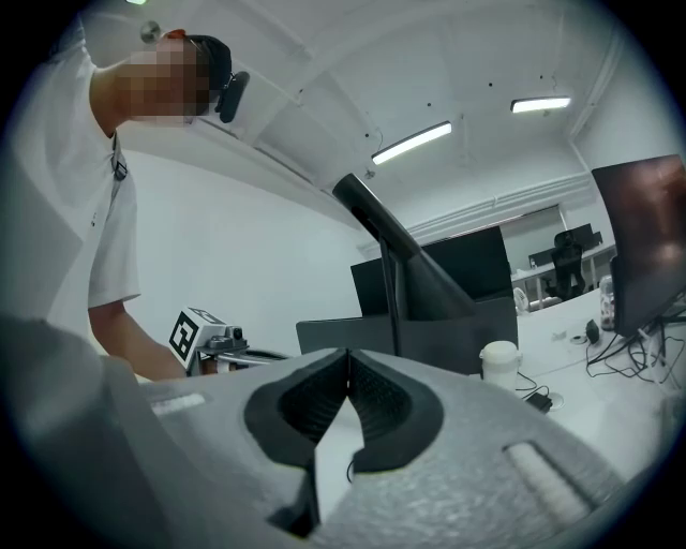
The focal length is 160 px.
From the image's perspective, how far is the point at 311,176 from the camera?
281.8 cm

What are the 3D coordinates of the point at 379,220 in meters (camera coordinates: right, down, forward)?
(0.048, -0.073, 0.224)

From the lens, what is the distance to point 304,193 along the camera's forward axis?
267.4 centimetres

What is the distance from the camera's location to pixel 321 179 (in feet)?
9.340

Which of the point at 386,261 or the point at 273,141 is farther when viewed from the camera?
the point at 273,141

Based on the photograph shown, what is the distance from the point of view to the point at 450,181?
2.659m

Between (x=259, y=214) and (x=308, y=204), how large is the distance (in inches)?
46.88

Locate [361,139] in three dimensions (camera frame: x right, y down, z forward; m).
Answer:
(0.258, -2.179, 2.257)

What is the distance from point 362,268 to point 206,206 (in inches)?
60.79

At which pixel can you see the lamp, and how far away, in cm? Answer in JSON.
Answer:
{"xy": [399, 268], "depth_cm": 24.5}

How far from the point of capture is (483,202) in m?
2.142

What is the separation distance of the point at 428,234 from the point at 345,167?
6.719 ft

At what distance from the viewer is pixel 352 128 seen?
2.027 metres

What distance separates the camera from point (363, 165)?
2.508m

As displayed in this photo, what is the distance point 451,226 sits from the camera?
9.179 ft

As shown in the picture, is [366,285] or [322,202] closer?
[366,285]

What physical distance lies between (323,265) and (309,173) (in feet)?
6.174

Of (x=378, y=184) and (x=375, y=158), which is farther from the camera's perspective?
(x=378, y=184)
